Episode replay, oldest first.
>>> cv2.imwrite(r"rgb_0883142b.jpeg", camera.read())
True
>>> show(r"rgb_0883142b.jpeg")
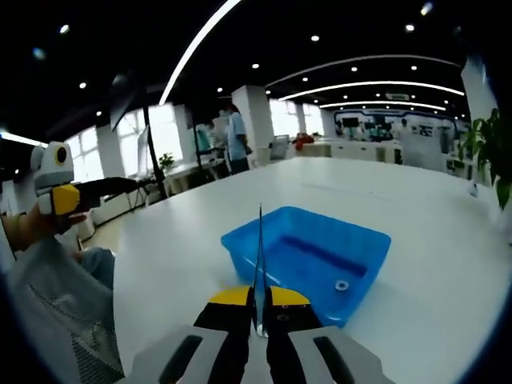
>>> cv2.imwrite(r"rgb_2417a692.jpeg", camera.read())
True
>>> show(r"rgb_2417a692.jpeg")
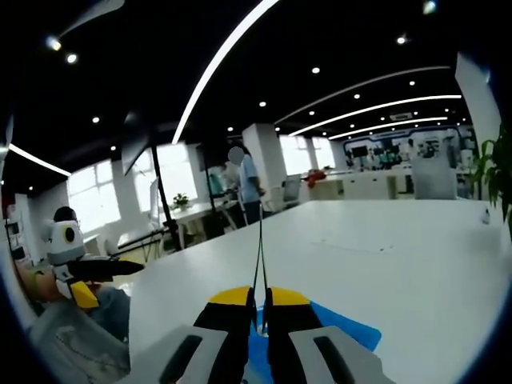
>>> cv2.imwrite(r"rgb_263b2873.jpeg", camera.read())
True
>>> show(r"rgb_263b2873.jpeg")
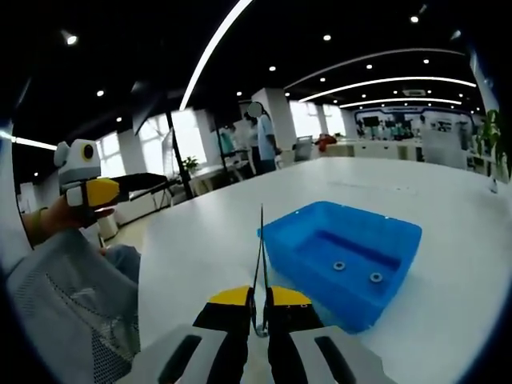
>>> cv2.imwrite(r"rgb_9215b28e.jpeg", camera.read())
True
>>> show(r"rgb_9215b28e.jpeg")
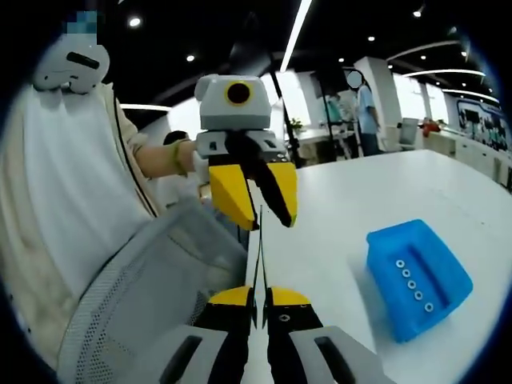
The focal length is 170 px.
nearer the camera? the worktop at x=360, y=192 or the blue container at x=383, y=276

the blue container

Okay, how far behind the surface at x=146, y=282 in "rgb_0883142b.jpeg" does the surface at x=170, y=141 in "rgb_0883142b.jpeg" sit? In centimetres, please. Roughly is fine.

357 cm

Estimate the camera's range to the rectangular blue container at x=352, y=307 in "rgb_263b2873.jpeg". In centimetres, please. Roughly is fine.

10 cm

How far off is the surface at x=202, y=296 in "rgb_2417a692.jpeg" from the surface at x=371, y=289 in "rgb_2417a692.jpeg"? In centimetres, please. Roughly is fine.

36 cm

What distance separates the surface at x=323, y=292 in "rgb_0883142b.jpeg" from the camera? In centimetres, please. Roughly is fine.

16 cm

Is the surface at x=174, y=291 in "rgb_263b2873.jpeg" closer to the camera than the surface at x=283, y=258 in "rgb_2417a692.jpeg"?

yep

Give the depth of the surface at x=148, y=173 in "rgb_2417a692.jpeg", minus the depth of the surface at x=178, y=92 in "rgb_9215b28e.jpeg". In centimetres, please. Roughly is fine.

58 cm

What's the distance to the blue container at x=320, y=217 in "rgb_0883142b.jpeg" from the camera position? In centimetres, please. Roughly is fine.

21 cm

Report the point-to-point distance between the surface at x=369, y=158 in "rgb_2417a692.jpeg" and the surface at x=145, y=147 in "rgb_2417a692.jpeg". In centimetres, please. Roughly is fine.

567 cm

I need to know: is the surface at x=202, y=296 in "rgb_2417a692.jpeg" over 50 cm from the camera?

nope

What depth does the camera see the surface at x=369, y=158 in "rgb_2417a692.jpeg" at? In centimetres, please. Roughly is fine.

438 cm

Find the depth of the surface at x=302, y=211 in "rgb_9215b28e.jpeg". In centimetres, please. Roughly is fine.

42 cm

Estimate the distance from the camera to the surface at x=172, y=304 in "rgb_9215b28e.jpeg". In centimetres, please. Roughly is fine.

18 cm

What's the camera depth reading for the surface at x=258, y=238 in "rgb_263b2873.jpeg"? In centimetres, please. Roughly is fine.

29 cm

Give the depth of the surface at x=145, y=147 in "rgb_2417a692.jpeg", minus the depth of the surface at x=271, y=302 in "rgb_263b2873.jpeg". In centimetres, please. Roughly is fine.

53 cm

